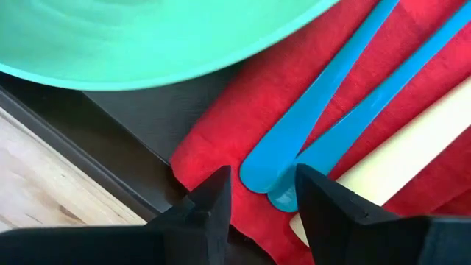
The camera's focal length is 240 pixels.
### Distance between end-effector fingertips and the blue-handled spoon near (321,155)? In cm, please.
2.8

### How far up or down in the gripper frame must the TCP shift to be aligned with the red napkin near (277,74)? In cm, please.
up 4.3

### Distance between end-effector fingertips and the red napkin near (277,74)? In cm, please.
4.5

